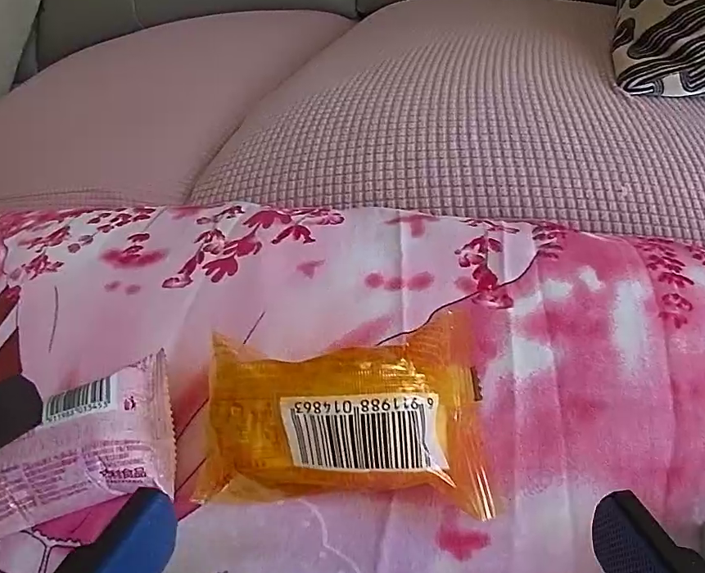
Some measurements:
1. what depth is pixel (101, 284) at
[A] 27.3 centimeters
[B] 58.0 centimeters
A
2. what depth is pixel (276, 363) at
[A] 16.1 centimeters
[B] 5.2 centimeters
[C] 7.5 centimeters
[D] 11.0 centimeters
A
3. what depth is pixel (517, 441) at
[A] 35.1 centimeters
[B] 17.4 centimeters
B
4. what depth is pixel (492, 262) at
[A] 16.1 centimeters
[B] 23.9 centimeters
B
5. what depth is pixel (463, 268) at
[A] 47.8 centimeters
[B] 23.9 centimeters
B
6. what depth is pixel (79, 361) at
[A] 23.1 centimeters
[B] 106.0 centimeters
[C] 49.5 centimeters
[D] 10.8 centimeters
A
